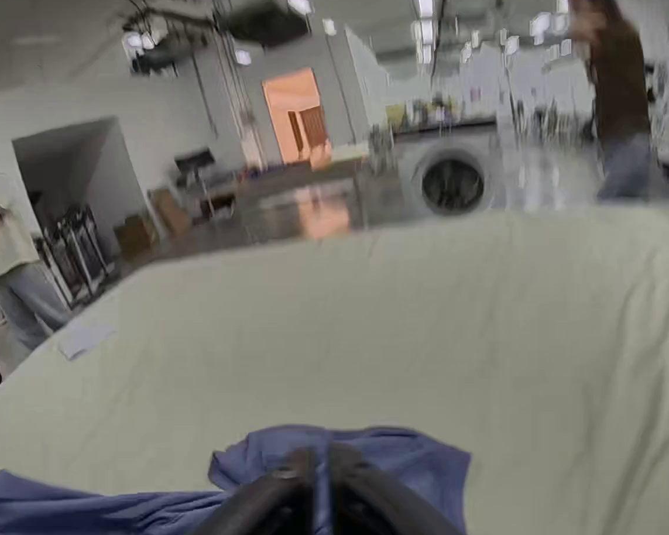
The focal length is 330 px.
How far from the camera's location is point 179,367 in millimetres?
494

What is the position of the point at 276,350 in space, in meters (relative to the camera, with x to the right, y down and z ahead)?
(-0.087, 0.124, 0.482)

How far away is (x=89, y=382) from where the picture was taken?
503mm

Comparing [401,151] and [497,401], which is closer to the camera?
[497,401]

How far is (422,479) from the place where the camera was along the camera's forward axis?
0.245 meters

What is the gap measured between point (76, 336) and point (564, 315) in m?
1.061

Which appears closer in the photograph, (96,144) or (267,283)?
(267,283)

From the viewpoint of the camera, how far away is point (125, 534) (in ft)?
0.709

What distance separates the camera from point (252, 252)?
3.142ft

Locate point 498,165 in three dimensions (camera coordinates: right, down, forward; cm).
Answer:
(88.4, -56.4, 162.3)

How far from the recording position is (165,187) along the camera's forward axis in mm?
5161

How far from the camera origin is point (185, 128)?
5.631 m

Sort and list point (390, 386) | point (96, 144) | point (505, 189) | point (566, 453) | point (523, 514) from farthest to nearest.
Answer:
1. point (96, 144)
2. point (505, 189)
3. point (390, 386)
4. point (566, 453)
5. point (523, 514)

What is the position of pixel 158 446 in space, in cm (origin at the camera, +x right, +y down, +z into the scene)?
(-22.5, 22.4, 34.4)

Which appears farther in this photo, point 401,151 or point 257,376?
point 401,151

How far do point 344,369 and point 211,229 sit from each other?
4.526m

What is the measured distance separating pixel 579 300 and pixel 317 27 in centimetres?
715.2

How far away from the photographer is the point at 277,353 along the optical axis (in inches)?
18.74

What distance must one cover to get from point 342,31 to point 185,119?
3452 mm

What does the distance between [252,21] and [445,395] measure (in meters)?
6.468

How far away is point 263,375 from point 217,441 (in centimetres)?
11.6

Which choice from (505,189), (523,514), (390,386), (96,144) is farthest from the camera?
(96,144)

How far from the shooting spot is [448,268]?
1.924ft
